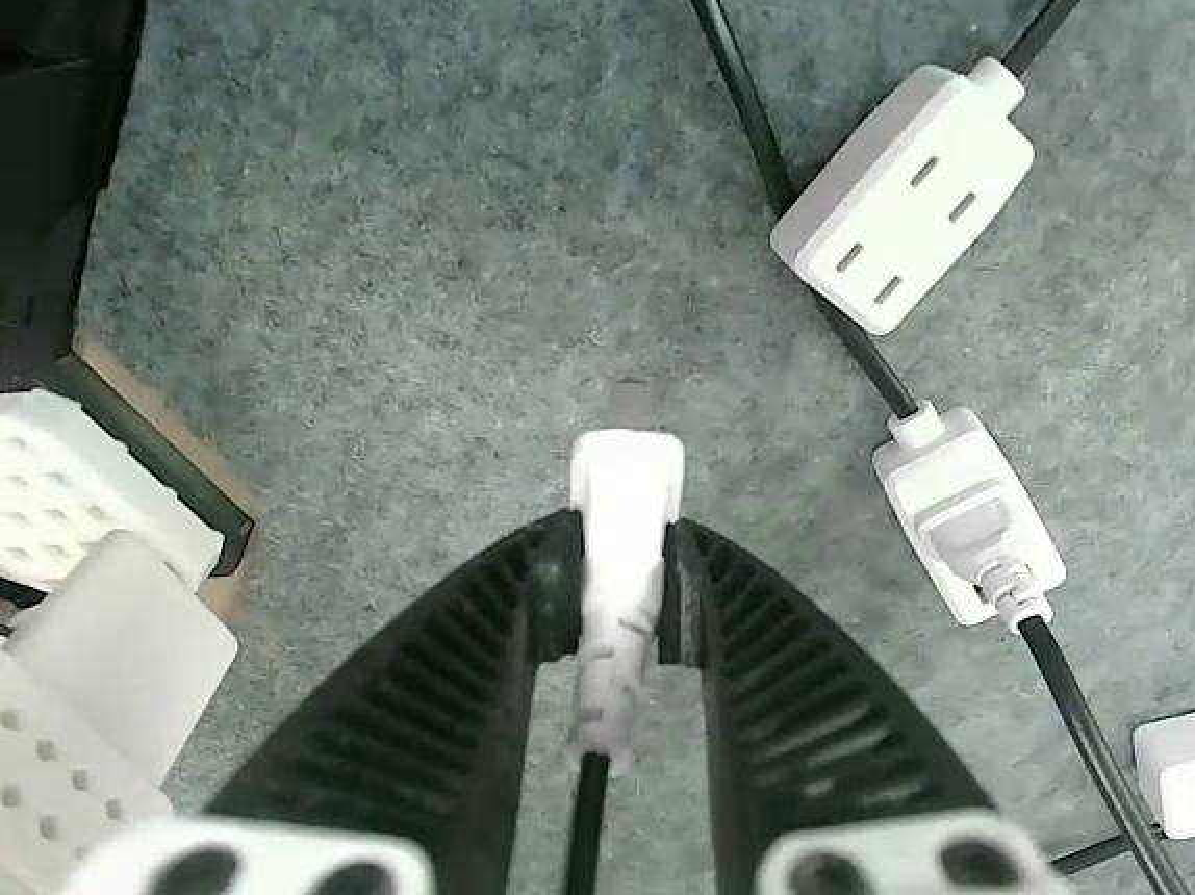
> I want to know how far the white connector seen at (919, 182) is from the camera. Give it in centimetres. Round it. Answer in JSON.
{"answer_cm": 19}
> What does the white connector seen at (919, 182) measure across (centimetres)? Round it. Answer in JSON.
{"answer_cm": 3}
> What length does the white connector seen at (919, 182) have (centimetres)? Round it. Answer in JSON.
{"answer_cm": 6}
